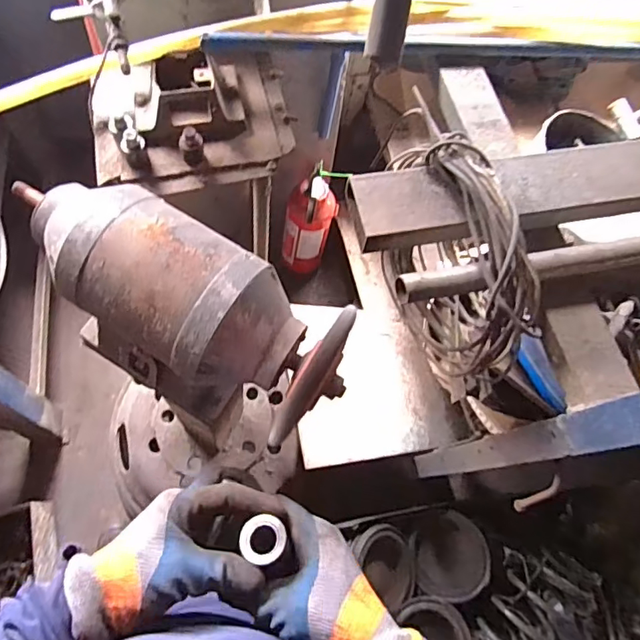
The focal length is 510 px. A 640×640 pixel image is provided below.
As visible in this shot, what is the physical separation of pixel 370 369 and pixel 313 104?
2.340 feet

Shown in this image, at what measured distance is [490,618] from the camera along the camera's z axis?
130.6 cm

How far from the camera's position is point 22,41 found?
1.201m

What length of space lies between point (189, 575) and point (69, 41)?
4.635 ft

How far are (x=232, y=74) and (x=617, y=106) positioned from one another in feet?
3.439

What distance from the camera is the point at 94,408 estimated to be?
4.758ft

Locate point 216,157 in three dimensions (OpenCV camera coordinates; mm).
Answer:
(-174, -275, 821)

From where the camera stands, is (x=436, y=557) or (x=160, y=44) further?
(x=436, y=557)

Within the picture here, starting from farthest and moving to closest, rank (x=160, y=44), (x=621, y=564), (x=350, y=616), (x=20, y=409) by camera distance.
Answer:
1. (x=621, y=564)
2. (x=20, y=409)
3. (x=160, y=44)
4. (x=350, y=616)

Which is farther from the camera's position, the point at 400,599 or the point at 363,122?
the point at 363,122

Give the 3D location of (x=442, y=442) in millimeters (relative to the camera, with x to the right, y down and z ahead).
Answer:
(322, 318, 1405)

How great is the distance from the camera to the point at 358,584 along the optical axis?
1.381 ft

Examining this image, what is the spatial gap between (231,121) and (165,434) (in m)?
0.695

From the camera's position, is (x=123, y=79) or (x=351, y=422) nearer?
(x=123, y=79)

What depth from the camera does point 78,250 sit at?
410mm

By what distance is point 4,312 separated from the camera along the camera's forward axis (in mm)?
1511

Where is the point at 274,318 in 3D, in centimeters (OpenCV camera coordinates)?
(-4.0, -0.3, 43.0)

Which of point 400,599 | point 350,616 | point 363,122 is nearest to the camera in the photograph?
point 350,616

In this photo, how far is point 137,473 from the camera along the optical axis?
1133 millimetres

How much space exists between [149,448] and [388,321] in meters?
0.722

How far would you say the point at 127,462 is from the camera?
115.3cm

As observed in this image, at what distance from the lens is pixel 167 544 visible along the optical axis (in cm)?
38.9

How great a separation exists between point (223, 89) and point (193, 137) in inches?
5.01
